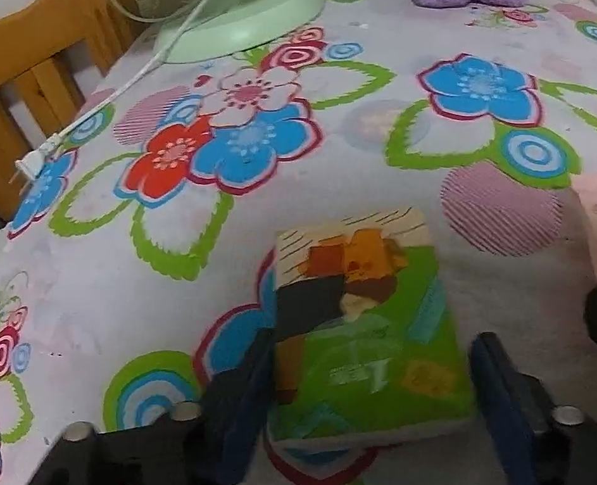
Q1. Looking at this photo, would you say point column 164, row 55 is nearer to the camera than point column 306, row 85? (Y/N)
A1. N

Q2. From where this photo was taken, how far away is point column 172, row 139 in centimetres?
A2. Approx. 22.7 cm

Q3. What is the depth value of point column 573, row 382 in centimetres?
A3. Approx. 9.8 cm

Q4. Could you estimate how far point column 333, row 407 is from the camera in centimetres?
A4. Approx. 9.3 cm

